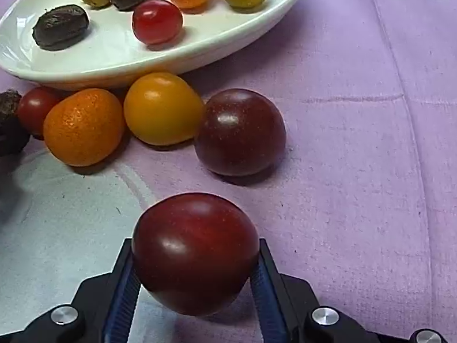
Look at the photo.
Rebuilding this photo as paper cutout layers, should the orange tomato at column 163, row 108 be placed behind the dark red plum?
Yes.
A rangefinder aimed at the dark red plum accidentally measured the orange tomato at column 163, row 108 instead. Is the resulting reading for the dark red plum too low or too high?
Too high.
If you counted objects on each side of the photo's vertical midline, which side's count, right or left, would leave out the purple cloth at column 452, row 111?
Left.
